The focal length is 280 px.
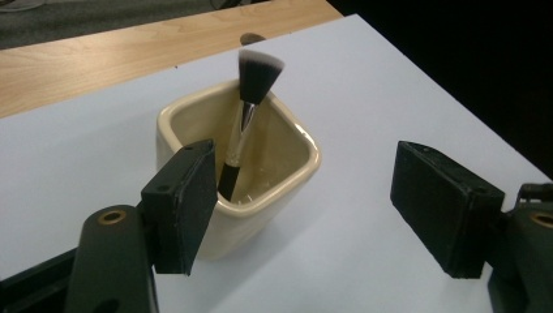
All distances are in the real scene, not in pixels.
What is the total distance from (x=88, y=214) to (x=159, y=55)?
0.727 feet

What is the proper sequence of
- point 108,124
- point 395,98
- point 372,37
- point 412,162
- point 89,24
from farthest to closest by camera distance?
point 89,24 → point 372,37 → point 395,98 → point 108,124 → point 412,162

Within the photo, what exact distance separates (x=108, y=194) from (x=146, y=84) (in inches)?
5.09

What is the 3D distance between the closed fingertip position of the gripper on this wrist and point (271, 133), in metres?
0.10

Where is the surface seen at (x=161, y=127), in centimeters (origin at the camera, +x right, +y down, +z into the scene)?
(-6.3, -1.6, 15.4)

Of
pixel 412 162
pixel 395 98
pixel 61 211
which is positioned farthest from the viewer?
pixel 395 98

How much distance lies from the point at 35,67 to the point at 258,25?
1.000 feet

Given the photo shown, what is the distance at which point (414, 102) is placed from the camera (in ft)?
1.47

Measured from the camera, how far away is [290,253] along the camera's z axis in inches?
9.92

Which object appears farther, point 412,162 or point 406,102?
point 406,102

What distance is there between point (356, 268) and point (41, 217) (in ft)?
0.86

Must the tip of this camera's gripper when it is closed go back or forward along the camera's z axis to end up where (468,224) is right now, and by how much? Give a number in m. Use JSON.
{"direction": "back", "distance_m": 0.041}

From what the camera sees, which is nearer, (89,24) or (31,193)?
(31,193)

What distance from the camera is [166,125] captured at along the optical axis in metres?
0.15

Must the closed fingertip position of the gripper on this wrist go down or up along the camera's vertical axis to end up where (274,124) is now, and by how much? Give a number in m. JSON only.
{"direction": "up", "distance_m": 0.024}

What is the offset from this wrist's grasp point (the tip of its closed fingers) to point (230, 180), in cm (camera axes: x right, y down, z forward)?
(-4.3, 1.5, 8.9)

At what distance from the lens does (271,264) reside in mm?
242

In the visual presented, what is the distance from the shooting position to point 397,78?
0.47 meters

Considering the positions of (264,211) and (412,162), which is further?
(264,211)

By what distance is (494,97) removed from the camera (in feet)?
2.21

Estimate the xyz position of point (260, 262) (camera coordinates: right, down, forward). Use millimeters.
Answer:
(-14, 90, 239)

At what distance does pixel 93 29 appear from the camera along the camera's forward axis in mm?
1234

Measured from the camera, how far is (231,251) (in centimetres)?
23.6

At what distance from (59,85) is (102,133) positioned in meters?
0.09

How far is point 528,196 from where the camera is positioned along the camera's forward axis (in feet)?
0.91

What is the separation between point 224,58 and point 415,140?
0.28 metres

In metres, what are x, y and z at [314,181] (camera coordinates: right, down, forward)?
(0.041, 0.027, 0.303)
